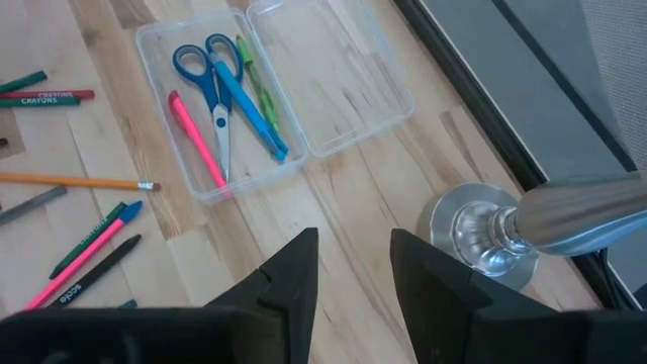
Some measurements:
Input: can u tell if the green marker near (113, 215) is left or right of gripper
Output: left
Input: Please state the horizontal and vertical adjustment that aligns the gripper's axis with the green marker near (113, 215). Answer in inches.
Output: 8.6 inches to the left, then 3.4 inches down
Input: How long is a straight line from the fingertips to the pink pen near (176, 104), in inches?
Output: around 12.7 inches
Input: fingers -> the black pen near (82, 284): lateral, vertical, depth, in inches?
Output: 9.1 inches to the left, then 5.2 inches down, then 5.8 inches forward
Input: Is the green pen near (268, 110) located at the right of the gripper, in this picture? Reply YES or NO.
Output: NO
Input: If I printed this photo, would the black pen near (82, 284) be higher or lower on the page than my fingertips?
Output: lower
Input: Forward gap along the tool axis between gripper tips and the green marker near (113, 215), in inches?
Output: around 7.6 inches
